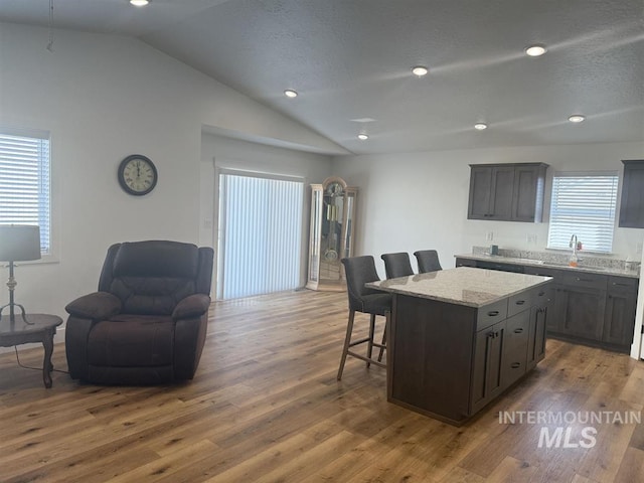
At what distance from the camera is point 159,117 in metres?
4.96

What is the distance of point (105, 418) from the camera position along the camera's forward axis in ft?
9.65

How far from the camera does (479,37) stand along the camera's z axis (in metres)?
3.56

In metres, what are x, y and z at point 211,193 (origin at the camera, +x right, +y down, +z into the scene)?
(-1.52, -0.66, 6.30)

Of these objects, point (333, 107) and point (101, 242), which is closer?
point (101, 242)

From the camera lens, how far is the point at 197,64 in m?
5.06

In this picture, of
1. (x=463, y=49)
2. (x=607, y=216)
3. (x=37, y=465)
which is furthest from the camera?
(x=607, y=216)

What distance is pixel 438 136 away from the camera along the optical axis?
6176mm

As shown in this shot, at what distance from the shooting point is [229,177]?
6.51 meters

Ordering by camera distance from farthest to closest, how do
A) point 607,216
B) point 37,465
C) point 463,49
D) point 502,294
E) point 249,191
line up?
point 249,191 > point 607,216 > point 463,49 > point 502,294 > point 37,465

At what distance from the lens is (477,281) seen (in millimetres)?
3746

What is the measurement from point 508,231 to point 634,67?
2.83 metres

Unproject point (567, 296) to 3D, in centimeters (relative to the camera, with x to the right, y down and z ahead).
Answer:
(277, 62, 516)

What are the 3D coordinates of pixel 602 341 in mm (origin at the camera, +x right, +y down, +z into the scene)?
(3041, 1087, 4961)

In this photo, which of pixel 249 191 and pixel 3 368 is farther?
pixel 249 191

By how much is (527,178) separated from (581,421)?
11.0 ft

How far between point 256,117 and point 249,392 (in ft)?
12.2

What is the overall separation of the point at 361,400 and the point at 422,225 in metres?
4.19

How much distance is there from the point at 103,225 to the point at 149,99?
143 cm

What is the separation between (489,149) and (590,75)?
245 centimetres

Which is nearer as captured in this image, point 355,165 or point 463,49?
point 463,49

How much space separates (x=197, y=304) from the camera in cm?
360

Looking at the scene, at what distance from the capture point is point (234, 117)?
566 centimetres
